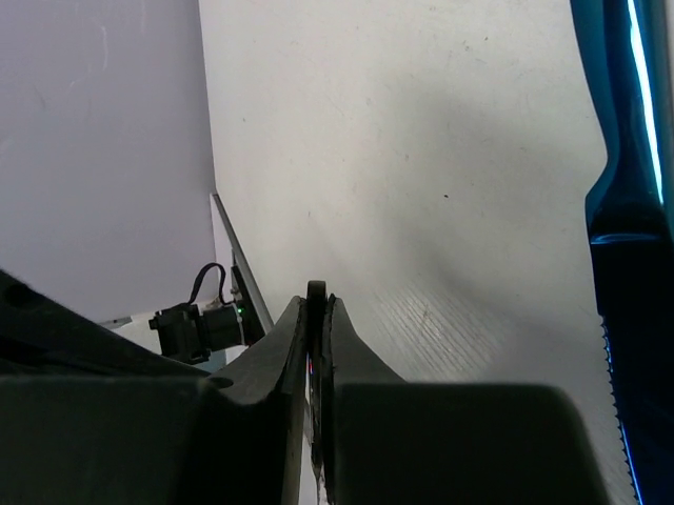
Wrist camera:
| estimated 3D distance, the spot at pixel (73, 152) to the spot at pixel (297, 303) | 70.4 centimeters |
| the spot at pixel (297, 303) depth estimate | 13.5 centimeters |
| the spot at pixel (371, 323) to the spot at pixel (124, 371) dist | 14.8 centimeters |
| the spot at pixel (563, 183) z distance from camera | 11.1 centimeters |
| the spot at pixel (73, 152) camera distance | 66.8 centimeters |
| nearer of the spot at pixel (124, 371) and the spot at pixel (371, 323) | The spot at pixel (124, 371) |
